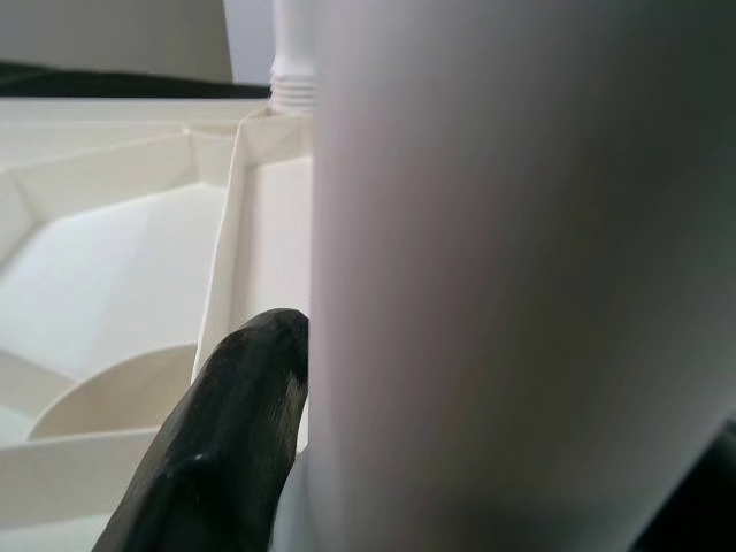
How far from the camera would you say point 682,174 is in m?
0.061

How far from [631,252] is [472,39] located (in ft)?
0.114

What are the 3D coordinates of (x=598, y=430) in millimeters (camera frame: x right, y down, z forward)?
(34, 23, 68)

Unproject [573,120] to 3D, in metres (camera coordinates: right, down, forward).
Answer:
(0.026, -0.019, 0.059)

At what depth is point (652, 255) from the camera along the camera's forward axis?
0.199 ft

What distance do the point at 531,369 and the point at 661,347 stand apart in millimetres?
21

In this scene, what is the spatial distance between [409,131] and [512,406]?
38 millimetres

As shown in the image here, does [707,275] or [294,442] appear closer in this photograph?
[707,275]

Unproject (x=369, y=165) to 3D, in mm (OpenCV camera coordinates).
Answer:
(0, -14, 62)

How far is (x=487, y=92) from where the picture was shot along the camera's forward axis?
0.182 feet

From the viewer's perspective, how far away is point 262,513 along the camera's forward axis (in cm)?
6.1

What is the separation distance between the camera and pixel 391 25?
0.063m

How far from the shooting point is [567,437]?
6.6cm

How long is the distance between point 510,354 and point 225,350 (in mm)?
44

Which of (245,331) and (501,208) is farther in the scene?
(245,331)

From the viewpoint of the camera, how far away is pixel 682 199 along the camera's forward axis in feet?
0.200

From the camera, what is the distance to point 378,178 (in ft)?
0.202

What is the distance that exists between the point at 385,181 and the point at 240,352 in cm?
3.5

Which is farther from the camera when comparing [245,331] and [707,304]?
[245,331]

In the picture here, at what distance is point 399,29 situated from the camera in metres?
0.062
